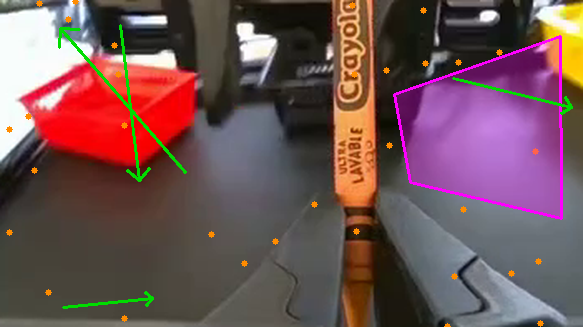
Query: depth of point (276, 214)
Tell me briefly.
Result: It's roughly 40.6cm from the lens.
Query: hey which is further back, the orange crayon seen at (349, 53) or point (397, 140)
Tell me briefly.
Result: That would be point (397, 140).
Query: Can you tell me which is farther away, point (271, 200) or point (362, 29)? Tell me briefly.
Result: That's point (271, 200).
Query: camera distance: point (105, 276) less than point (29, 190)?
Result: yes
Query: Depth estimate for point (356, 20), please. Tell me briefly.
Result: About 10.1cm.
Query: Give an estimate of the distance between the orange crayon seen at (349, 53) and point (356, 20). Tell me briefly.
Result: Estimated: 0.7cm.
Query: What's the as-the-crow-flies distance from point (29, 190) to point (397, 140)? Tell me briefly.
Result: Looks like 33.3cm.
